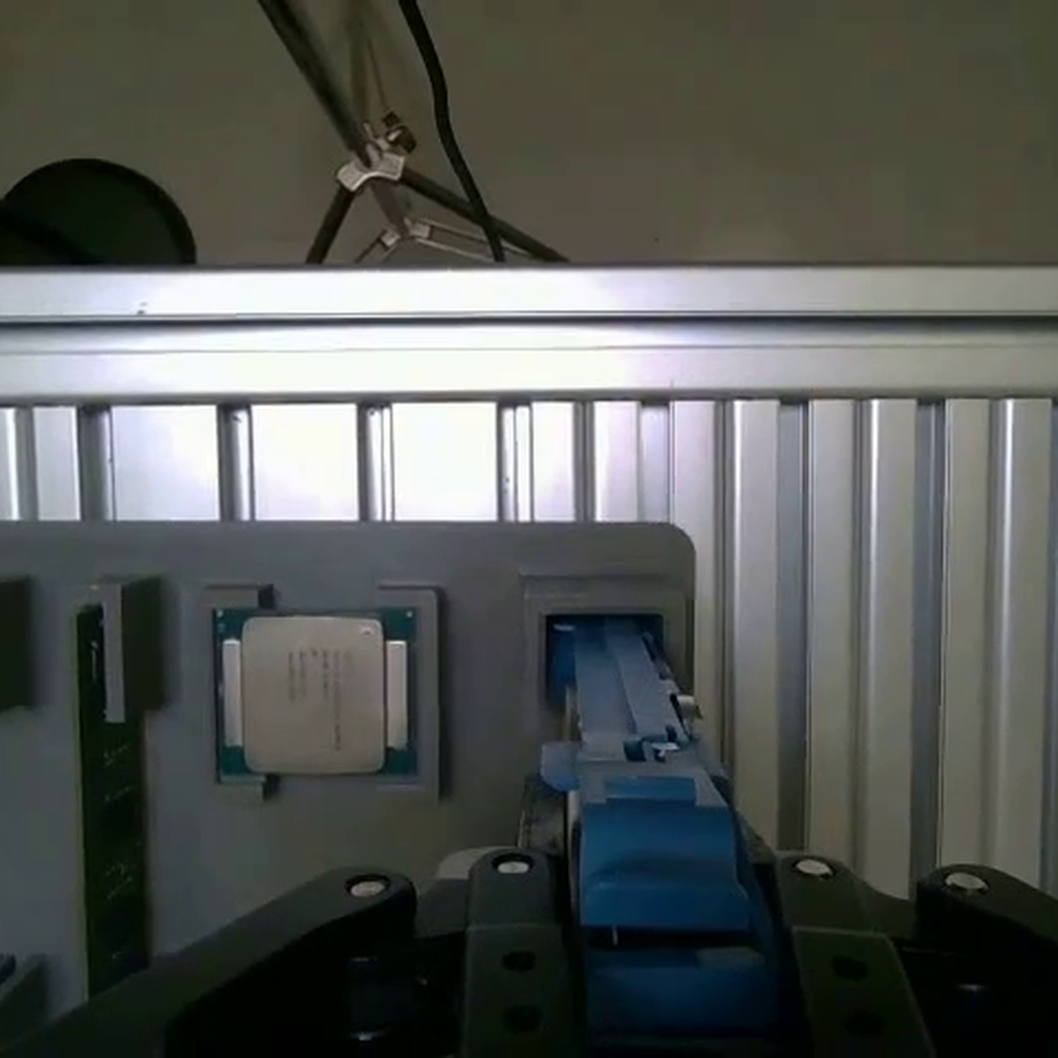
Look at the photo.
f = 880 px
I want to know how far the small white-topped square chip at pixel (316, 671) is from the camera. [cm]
Around 22.4 cm.
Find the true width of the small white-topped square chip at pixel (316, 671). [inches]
About 1.5 in.
